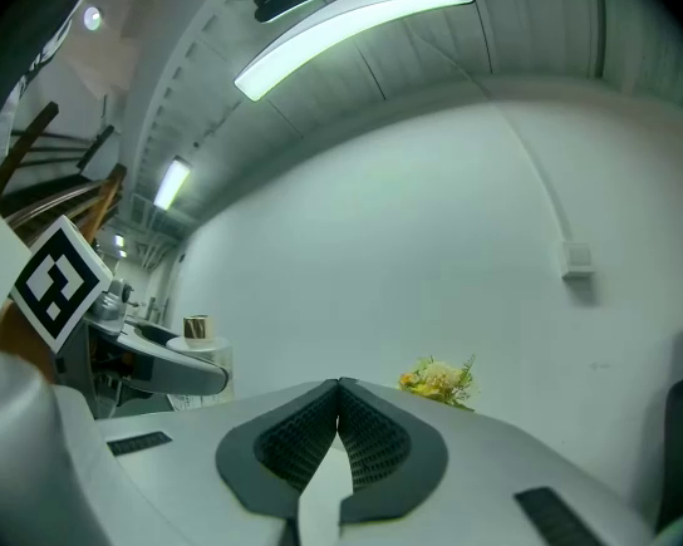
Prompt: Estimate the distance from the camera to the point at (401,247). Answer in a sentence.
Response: I'd say 60.0 cm.

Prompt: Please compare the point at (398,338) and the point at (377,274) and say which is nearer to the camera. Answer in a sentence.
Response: It's the point at (398,338).

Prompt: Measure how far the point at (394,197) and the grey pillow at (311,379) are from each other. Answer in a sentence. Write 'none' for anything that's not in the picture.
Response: none

